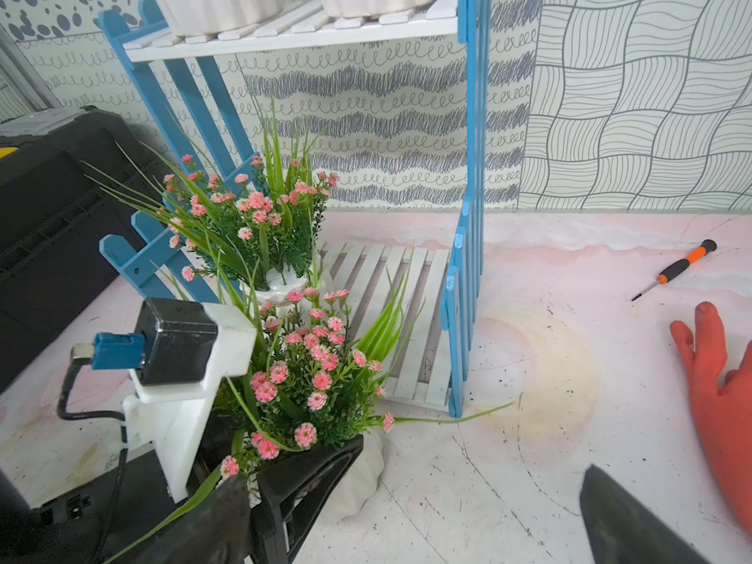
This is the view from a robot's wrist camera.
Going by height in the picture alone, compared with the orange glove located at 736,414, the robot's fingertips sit lower.
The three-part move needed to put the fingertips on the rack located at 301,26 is 2.9 inches to the left, 5.4 inches up and 8.5 inches forward.
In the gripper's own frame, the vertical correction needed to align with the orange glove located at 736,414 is 4.5 inches down.
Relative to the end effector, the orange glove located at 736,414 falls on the right.
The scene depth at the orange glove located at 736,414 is 10.8 inches.
